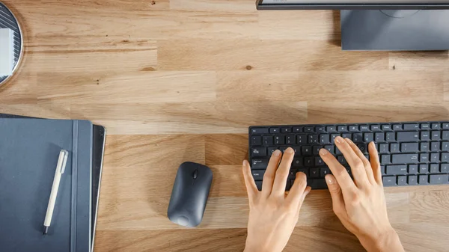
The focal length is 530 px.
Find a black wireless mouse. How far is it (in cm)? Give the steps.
Position in the image: (189, 194)
Opposite edges: (182, 225), (197, 164)
Size in the image = √((197 - 182)² + (225 - 164)²) = 63 px
True size ≈ 10.8 cm
Depth = focal length × true size / size in the image = 530 × 10.8 / 63 = 90.9 cm
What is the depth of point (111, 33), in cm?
93.8
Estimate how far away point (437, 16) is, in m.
0.950
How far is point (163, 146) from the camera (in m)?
0.940
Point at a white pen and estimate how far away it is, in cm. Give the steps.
Position in the image: (55, 188)
Opposite edges: (44, 234), (64, 149)
Size in the image = √((64 - 44)² + (234 - 149)²) = 87 px
True size ≈ 13.6 cm
Depth = focal length × true size / size in the image = 530 × 13.6 / 87 = 82.9 cm
